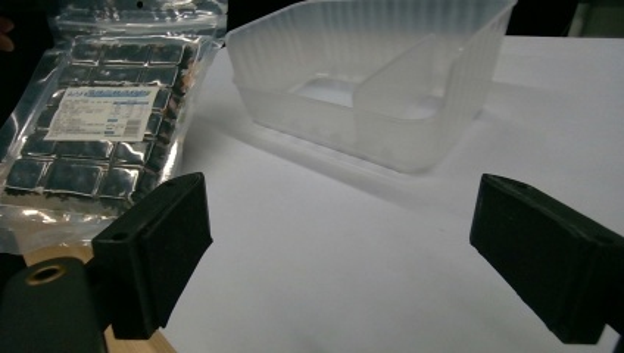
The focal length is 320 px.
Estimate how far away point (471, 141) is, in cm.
26.1
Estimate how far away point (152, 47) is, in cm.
30.0
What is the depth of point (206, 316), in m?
0.184
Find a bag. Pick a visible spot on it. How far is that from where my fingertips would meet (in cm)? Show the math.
Where the fingertips would meet: at (336, 201), depth ≈ 11.2 cm
Bag: at (94, 125), depth ≈ 27.9 cm
Ahead = object depth − fingertip depth = 27.9 − 11.2 = 16.7 cm
Right of the fingertips ≈ -19.9 cm
Down from the fingertips ≈ -5.4 cm
Distance = √(ahead² + right² + down²) = √(16.7² + (-19.9)² + (-5.4)²) = 26.5 cm
